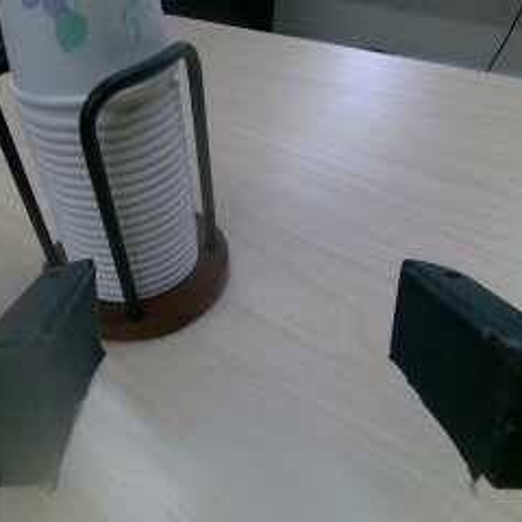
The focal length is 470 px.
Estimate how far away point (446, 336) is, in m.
0.083
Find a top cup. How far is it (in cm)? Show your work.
Pixel: (75, 40)
Edges: (7, 50), (162, 50)
Apparent span = 162 - 7 = 155 px
True span ~ 5.8 cm
Depth = focal length * true span / apparent span = 470 * 5.8 / 155 = 17.6 cm
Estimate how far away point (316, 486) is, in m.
0.184
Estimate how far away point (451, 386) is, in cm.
8.3
